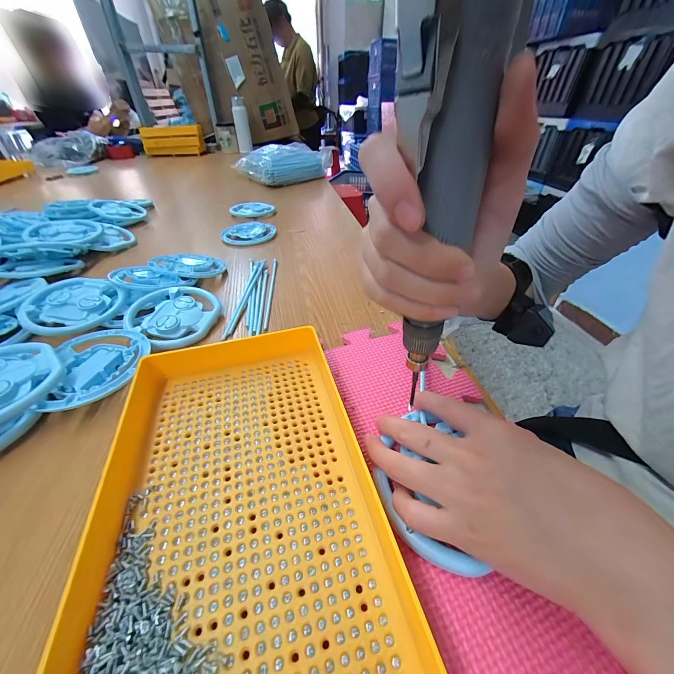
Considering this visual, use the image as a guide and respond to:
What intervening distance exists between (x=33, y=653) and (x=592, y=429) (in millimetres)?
407

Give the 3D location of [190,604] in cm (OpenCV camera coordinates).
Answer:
(-7.2, 13.1, 14.7)

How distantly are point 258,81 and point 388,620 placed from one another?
210.3 centimetres

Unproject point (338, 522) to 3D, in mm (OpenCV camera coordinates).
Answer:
(1, 108, 174)

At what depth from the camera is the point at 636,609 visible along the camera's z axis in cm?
10.8

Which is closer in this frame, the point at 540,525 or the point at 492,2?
the point at 492,2

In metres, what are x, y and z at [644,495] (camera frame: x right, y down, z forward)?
(0.224, 0.115, 0.218)

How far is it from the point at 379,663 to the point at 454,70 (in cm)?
23.6

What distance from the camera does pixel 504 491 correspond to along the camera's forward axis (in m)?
0.143

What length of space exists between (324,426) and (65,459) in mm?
203

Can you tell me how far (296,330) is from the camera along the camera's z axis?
27.5cm

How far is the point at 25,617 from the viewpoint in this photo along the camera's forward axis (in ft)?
0.533

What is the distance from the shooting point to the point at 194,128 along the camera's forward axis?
55.07 inches

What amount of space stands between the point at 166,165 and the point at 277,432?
5.368 feet

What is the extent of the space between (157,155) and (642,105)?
1736mm

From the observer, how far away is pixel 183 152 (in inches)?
56.57

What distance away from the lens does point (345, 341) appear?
324 millimetres

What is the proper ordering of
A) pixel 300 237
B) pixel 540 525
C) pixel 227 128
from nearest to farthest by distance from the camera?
1. pixel 540 525
2. pixel 300 237
3. pixel 227 128

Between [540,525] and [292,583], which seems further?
[292,583]

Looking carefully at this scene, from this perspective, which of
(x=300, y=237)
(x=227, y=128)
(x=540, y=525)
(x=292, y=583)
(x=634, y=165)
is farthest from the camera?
(x=227, y=128)

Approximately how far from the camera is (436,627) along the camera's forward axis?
5.80 inches

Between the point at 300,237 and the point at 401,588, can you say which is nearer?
the point at 401,588

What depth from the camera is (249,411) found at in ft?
0.779
